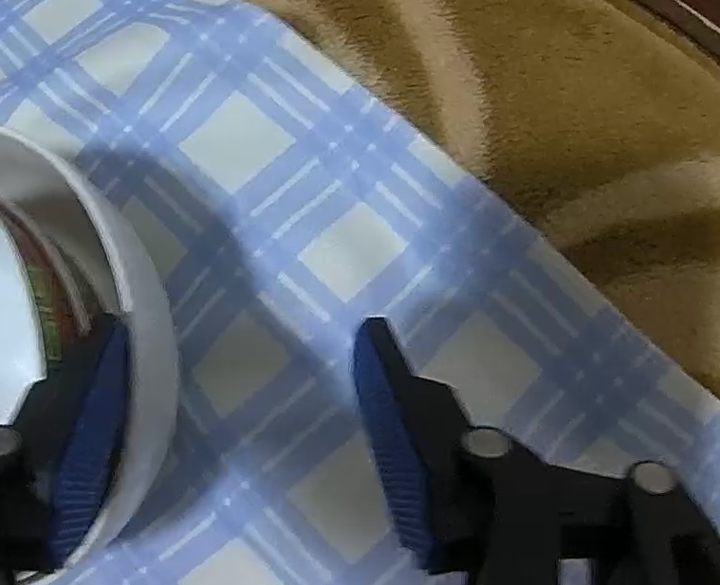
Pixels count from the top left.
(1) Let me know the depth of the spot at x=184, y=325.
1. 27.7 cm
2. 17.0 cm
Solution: 2
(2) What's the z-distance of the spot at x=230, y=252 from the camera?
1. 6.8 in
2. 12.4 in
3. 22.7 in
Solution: 1
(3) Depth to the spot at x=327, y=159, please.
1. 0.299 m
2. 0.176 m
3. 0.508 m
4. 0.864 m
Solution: 2
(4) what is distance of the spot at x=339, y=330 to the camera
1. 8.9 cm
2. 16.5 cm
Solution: 2
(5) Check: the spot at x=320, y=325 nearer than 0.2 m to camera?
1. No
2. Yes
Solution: 2
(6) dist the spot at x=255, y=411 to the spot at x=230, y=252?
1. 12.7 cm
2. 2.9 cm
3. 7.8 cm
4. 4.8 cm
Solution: 4
